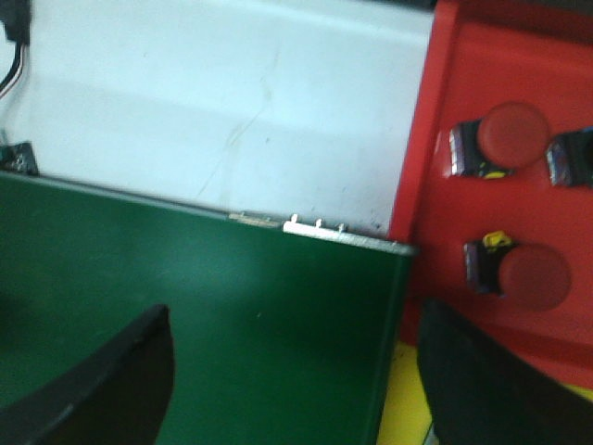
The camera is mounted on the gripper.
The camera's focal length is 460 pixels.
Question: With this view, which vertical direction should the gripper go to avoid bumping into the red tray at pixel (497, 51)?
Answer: down

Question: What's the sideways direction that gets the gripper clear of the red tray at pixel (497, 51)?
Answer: left

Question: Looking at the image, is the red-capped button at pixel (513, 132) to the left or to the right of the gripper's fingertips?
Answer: right

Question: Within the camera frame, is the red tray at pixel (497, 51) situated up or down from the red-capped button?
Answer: up

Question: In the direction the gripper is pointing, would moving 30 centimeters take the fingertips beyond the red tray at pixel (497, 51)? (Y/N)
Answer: Y

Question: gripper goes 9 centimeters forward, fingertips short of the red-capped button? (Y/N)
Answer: Y

